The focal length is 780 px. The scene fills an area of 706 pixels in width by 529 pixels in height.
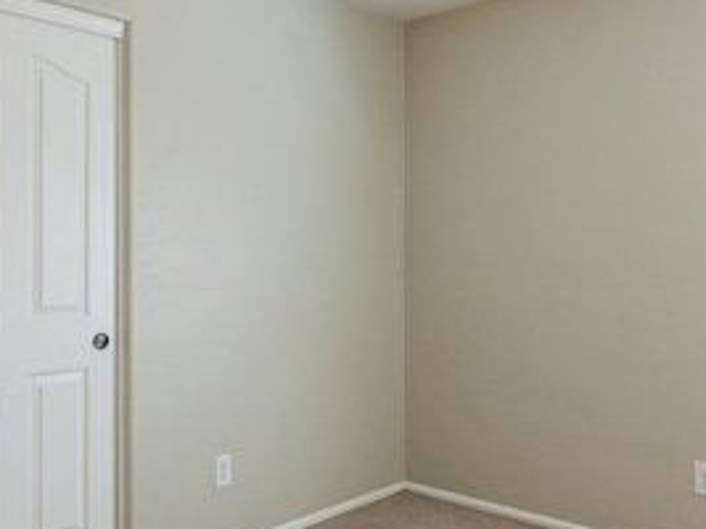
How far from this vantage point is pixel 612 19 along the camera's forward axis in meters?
3.26

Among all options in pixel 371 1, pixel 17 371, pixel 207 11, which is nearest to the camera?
pixel 17 371

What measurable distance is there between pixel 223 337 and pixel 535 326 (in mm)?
1410

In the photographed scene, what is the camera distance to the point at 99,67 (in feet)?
9.24

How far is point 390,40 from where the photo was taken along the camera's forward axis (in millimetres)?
3987

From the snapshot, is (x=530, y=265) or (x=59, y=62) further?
(x=530, y=265)

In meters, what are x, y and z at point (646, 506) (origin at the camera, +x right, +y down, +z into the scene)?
(1.21, 1.00, 3.18)

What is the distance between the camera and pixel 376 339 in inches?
156

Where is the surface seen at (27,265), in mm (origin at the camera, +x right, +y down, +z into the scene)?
(-1086, 4, 2633)

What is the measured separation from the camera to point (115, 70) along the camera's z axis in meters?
2.86

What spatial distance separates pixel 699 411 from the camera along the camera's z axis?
303 cm

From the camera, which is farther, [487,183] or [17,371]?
[487,183]

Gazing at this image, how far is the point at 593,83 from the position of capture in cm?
333

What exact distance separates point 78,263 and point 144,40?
86 centimetres

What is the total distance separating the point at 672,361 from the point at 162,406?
2.02 meters

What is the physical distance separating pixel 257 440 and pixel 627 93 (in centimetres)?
214

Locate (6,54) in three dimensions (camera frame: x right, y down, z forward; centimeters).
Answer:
(-113, -69, 257)

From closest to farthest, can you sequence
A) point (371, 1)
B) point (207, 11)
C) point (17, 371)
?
point (17, 371)
point (207, 11)
point (371, 1)

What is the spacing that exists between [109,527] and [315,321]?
1254mm

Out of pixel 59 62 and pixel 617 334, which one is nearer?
pixel 59 62

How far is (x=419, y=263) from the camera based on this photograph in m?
4.02

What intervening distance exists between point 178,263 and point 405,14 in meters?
1.80

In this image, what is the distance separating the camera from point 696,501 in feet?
9.97
